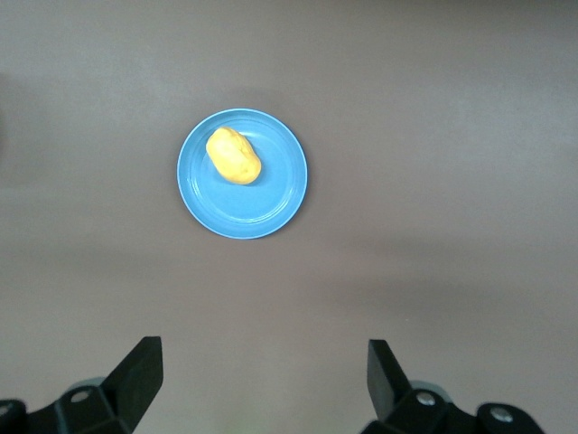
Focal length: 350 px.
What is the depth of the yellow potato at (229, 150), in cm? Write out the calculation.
True span ≈ 9.0 cm
Edge pixels: (216, 129), (249, 182)
Span in the image = sqrt((249 - 216)^2 + (182 - 129)^2) = 62 px
Distance = focal length * true span / span in the image = 350 * 9.0 / 62 = 50.8 cm
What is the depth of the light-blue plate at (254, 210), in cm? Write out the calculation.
True span ≈ 19.9 cm
Edge pixels: (242, 108), (242, 238)
Span in the image = 238 - 108 = 130 px
Distance = focal length * true span / span in the image = 350 * 19.9 / 130 = 53.6 cm
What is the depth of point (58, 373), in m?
0.623
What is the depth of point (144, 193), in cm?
56.5
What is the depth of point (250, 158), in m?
0.514
